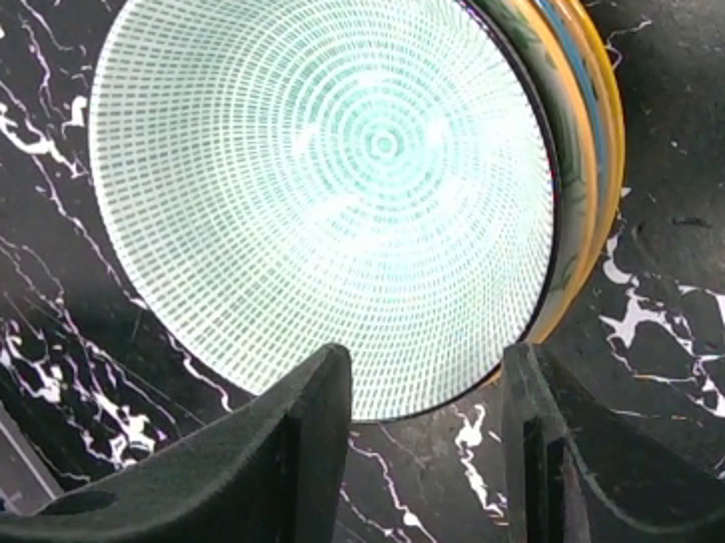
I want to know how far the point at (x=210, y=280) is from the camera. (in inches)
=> 8.2 in
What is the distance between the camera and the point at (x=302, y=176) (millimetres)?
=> 218 mm
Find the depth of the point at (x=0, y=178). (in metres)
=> 0.377 m
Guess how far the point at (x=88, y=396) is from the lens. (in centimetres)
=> 40.6 cm
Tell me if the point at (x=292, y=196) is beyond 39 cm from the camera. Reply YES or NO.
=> NO
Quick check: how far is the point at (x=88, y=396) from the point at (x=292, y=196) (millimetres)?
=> 234 mm
